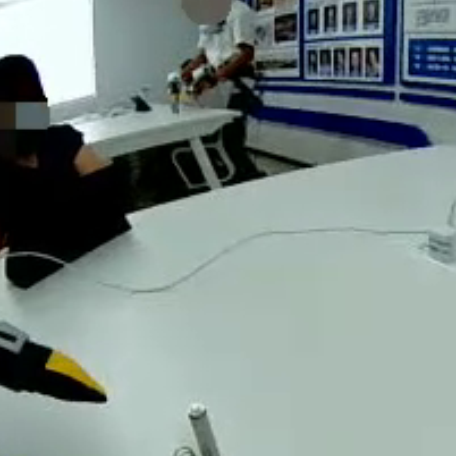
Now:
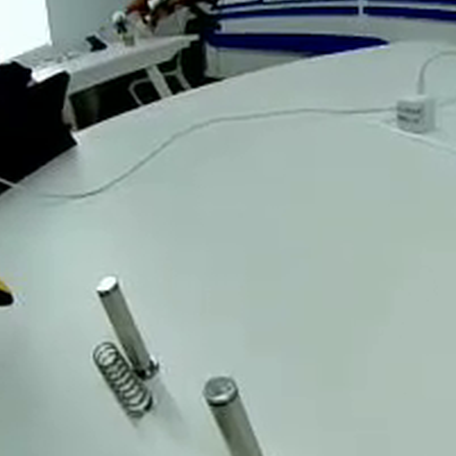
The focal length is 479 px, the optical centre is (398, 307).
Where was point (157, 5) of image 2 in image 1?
[202, 77]
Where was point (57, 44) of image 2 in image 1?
[102, 96]
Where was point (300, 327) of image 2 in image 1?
[344, 449]
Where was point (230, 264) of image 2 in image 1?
[285, 384]
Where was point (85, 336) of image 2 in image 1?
[164, 437]
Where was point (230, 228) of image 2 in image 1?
[283, 348]
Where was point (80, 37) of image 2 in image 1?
[125, 93]
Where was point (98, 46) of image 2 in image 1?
[143, 107]
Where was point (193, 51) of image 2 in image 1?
[235, 125]
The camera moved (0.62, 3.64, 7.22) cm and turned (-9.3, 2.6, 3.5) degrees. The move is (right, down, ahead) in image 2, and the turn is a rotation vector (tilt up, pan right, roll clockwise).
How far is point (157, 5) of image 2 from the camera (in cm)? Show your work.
Same point in image 1: (202, 77)
Lens distortion: too large to triangulate
Depth ≈ 187.6 cm
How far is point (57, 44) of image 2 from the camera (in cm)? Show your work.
Same point in image 1: (102, 96)
Lens distortion: too large to triangulate
Depth ≈ 296.1 cm
